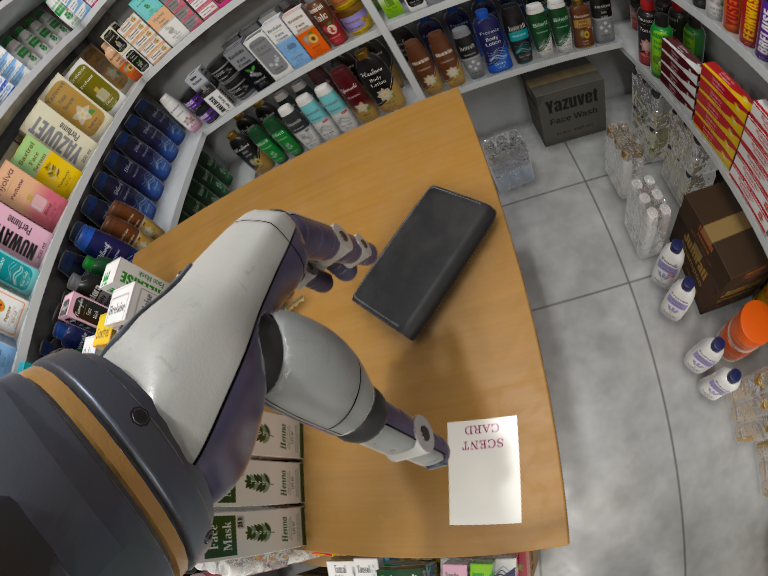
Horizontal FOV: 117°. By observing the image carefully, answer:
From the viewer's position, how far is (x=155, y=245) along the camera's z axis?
709 mm

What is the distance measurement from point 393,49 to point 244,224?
3.308ft

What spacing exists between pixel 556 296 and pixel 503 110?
29.82 inches

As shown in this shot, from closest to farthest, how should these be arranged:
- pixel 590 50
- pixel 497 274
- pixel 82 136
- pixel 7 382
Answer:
pixel 7 382 → pixel 497 274 → pixel 82 136 → pixel 590 50

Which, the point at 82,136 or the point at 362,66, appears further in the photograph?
the point at 362,66

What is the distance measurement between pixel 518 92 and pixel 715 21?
863 millimetres

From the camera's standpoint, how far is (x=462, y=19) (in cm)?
92.7

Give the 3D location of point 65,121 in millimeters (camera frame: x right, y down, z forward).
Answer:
(-769, -402, 618)

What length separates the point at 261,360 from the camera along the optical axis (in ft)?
0.289

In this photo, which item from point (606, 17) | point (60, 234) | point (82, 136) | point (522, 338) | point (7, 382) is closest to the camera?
point (7, 382)

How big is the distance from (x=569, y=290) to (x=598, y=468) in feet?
1.704

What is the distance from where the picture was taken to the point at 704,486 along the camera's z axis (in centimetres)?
62.9

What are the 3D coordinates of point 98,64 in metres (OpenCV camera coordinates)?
(-0.889, -0.696, 0.790)

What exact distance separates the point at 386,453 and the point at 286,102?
1.297 meters

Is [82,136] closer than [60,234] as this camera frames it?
No

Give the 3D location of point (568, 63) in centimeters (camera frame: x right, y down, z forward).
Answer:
(65.1, -79.2, 105.8)

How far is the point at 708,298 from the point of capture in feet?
2.410

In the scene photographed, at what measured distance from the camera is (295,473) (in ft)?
1.096

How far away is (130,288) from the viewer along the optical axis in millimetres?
345

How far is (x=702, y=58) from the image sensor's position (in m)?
0.629

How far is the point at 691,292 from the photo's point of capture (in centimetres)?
69.6

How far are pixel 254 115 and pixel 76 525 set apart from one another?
145.4 cm

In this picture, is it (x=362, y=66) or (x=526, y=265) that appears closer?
(x=362, y=66)
